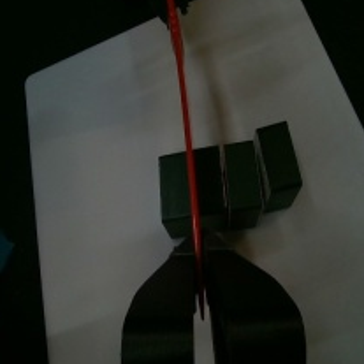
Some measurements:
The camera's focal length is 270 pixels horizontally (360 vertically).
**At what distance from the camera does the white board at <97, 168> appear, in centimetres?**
22.2 centimetres

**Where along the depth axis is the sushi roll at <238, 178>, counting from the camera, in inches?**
6.6 inches

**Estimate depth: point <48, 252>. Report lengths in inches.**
8.1 inches

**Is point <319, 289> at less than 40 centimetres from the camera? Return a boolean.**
True

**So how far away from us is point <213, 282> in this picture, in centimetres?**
9.7 centimetres

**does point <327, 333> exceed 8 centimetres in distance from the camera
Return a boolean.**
True

